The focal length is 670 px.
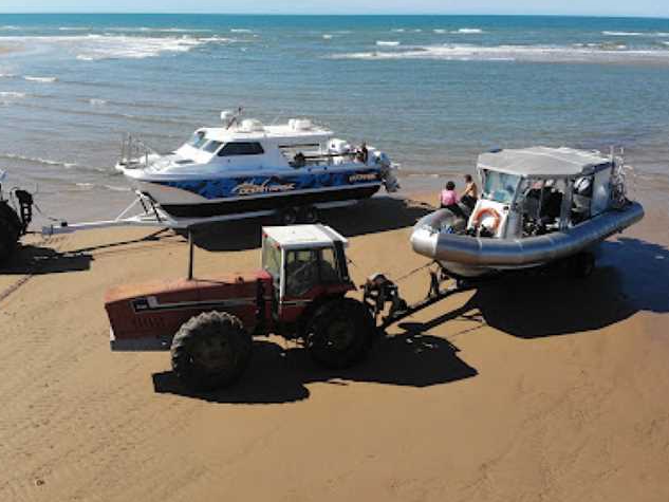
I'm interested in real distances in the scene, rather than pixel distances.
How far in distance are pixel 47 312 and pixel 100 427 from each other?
3502 mm

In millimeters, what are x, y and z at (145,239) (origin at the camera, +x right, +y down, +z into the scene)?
(-3939, -242, 13838)

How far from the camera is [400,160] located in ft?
69.3

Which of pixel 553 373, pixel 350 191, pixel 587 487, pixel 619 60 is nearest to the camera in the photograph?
pixel 587 487

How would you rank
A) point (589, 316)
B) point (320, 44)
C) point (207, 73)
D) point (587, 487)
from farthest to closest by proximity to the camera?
1. point (320, 44)
2. point (207, 73)
3. point (589, 316)
4. point (587, 487)

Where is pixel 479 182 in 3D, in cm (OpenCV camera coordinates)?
(248, -119, 1173)

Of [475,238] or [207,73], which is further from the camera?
[207,73]

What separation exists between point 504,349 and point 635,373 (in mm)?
1631

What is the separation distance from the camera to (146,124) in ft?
84.4

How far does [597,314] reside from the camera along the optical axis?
10.7m

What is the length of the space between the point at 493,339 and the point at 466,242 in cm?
145

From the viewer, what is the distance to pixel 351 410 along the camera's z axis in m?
7.84

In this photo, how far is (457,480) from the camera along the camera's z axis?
682 cm

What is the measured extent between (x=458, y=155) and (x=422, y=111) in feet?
27.0

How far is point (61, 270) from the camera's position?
12.0m

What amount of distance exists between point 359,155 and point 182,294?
8.38m

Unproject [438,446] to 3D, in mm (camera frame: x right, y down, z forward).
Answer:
(1087, 2062, 7307)

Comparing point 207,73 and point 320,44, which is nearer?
point 207,73

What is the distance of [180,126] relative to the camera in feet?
82.8

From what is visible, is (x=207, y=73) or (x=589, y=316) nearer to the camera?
(x=589, y=316)

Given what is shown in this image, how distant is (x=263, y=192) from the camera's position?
1444 cm

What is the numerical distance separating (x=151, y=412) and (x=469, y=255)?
5.05 metres

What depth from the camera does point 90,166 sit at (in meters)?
19.6
